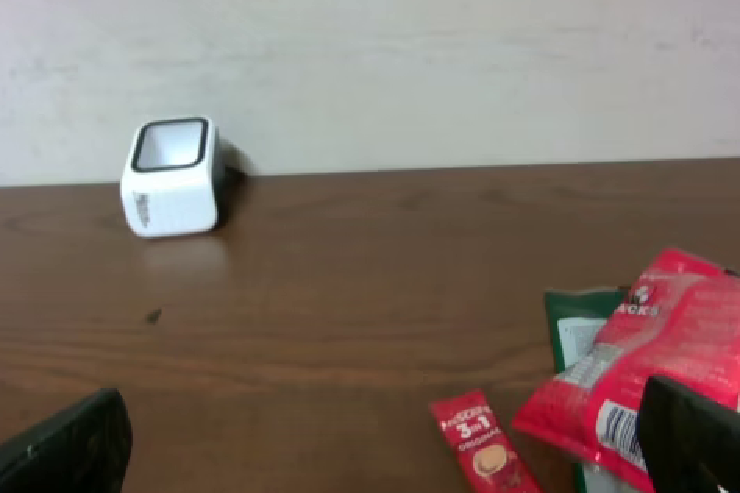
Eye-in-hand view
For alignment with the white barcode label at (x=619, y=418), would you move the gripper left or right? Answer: Right!
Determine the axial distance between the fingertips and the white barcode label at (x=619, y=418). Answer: I'd say 10.5 centimeters.
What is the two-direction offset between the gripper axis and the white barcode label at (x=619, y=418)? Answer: The gripper should go 11.2 centimeters right and 9.7 centimeters down.
